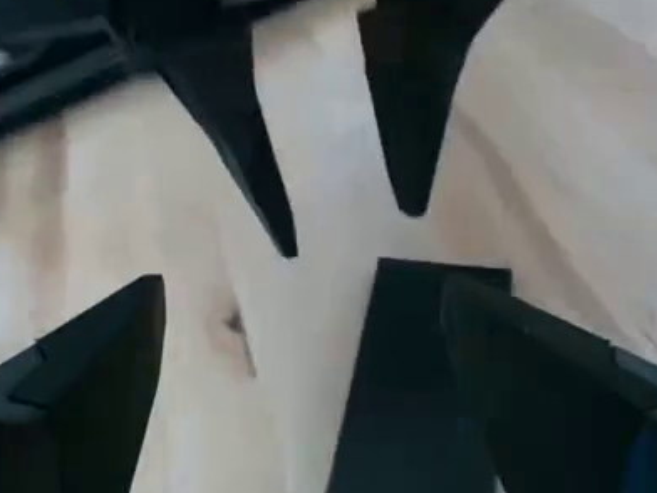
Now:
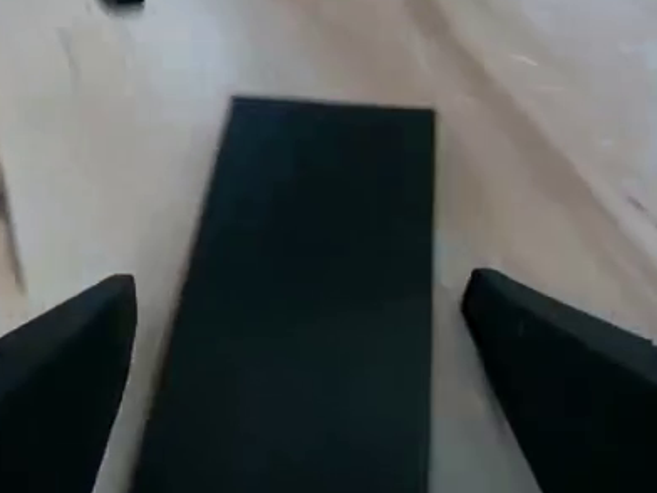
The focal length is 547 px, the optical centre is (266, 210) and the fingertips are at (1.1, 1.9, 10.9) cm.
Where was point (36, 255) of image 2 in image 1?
[267, 359]
